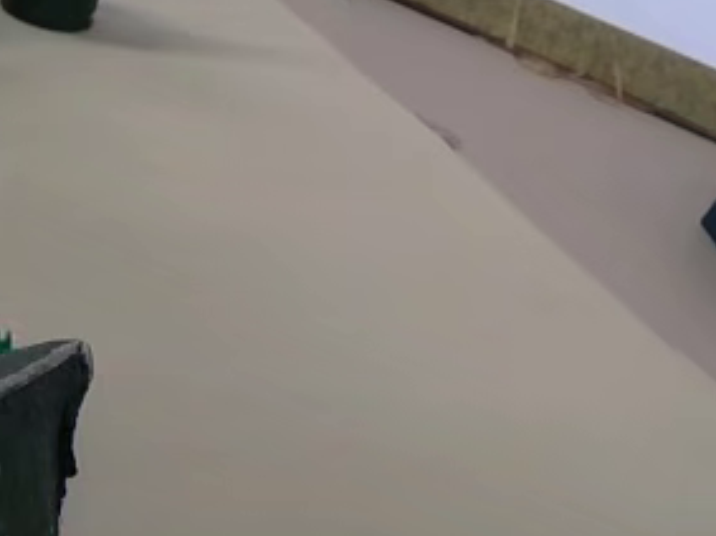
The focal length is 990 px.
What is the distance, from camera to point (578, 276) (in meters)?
0.451

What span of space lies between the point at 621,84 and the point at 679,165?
0.416 ft

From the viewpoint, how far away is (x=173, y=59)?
51.0 centimetres

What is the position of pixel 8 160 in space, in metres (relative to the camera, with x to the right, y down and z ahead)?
(-0.127, -0.039, 0.360)

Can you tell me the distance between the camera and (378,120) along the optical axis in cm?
53.9

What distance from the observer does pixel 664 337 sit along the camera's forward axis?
1.395 feet

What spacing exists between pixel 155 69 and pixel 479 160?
0.177m

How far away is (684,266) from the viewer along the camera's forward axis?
1.677ft

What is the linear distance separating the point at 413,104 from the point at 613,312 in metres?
0.206

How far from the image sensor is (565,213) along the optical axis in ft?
1.684

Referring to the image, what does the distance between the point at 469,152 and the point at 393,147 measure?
55 mm

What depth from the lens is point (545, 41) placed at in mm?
792

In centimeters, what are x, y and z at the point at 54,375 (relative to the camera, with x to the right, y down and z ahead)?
(-2.9, 1.0, 9.3)

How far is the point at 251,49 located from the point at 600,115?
0.283 m

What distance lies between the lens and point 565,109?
2.300 ft

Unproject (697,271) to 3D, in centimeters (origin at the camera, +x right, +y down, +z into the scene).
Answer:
(17.3, 0.2, 51.0)

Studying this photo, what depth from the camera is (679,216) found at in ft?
1.901
